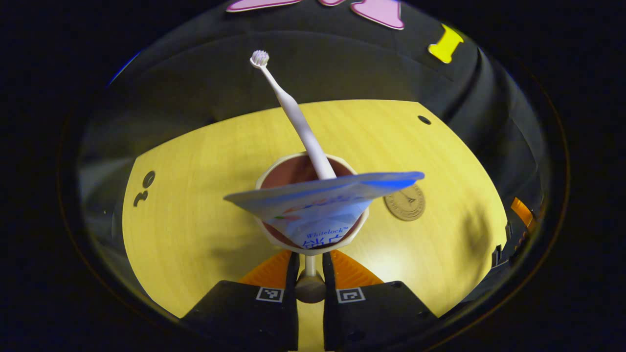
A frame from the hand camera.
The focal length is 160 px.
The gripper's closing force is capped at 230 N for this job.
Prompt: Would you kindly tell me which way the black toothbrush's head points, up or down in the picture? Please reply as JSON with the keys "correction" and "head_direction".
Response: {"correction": "The toothbrush is white, not black.", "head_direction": "up"}

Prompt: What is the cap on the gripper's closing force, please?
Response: 230 N

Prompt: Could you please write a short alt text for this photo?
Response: A fisheye view from a gripper shows a cup holding a toothbrush and a blue and white packet above a light wooden table.

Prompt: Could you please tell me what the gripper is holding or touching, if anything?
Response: The cup's handle, it appears

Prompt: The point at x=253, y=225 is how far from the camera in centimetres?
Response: 20.6

